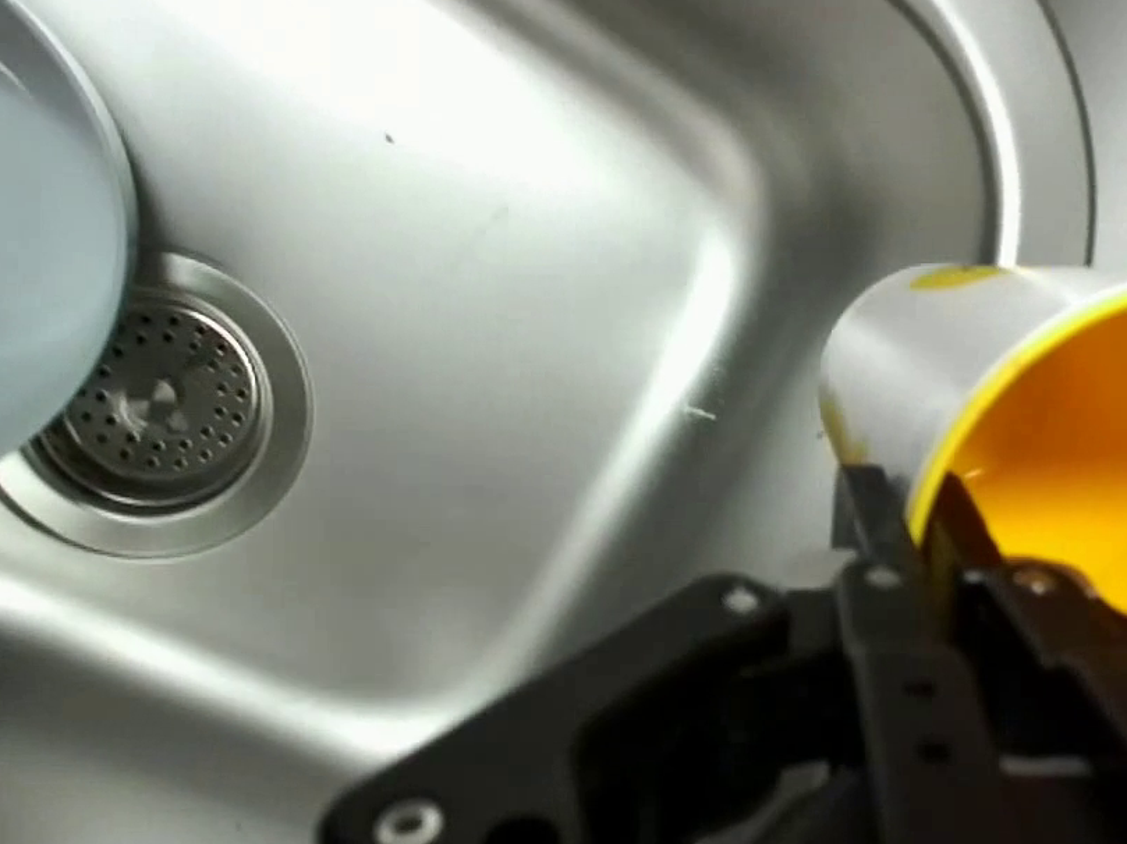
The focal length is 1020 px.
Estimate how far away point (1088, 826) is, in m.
0.089
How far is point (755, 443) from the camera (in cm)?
41.6
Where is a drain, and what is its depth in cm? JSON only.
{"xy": [151, 439], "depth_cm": 39.1}
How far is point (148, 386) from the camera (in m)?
0.387
